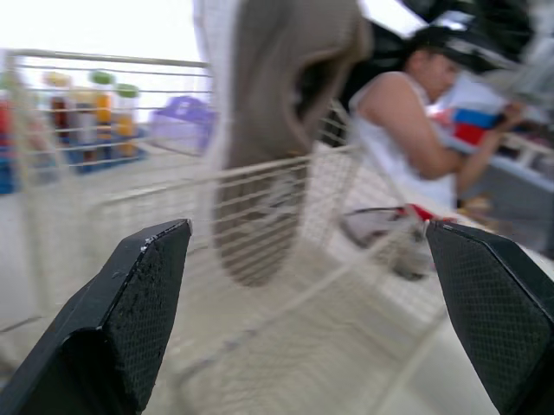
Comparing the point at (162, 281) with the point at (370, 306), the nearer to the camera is the point at (162, 281).
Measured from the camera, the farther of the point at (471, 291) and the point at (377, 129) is the point at (377, 129).
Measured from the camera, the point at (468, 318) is 8.2 centimetres away.
